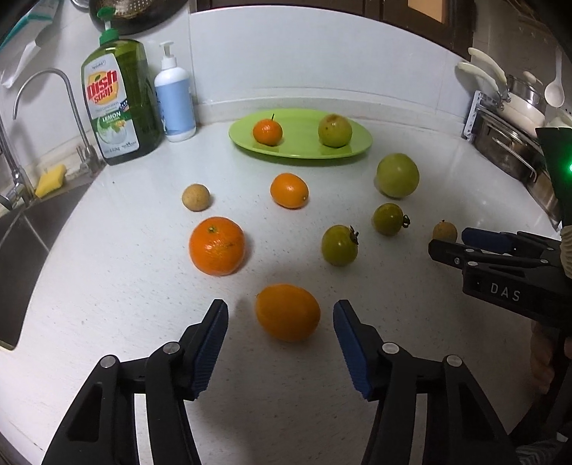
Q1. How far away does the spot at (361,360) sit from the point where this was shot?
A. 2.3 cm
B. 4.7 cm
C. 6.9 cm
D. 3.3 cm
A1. C

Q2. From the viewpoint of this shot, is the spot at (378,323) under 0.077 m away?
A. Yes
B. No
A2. B

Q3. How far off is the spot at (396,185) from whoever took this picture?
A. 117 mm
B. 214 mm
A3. B

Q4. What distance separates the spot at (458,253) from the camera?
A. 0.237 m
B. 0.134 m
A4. B

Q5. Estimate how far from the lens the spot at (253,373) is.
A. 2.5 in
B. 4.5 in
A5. B

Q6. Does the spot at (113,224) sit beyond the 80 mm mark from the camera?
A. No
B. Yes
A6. B

